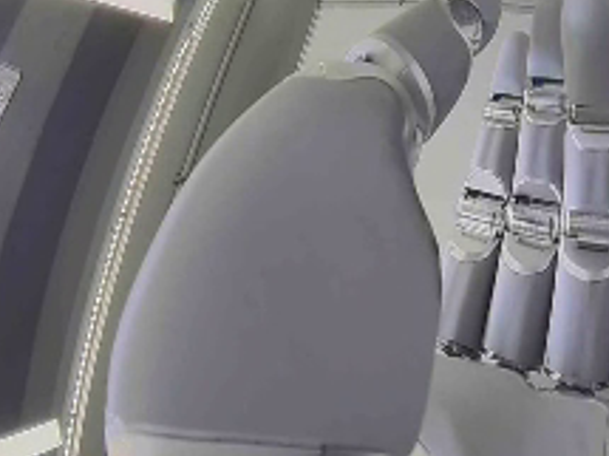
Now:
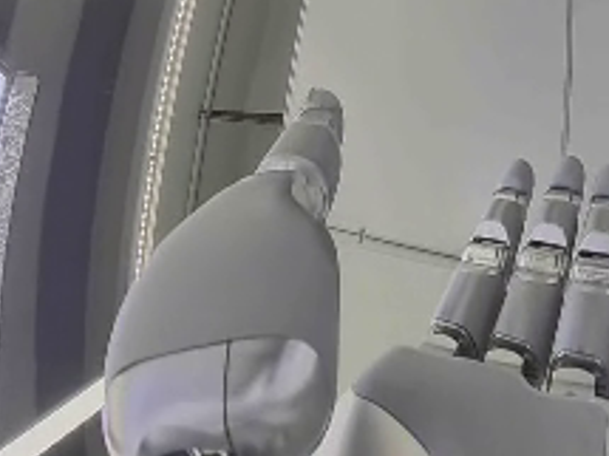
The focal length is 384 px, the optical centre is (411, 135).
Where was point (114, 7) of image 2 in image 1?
[107, 57]
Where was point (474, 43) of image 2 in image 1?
[455, 144]
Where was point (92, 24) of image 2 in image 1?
[84, 66]
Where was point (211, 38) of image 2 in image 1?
[197, 109]
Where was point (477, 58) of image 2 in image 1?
[457, 158]
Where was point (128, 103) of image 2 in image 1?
[108, 153]
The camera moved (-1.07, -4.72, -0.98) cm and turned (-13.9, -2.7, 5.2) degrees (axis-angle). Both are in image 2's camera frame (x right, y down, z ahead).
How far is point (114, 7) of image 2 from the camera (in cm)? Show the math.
Same point in image 1: (107, 57)
Lens distortion: too large to triangulate
Depth by eye ≈ 141.7 cm
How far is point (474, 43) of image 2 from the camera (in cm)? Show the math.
Same point in image 1: (455, 144)
Lens distortion: too large to triangulate
Depth by eye ≈ 106.3 cm
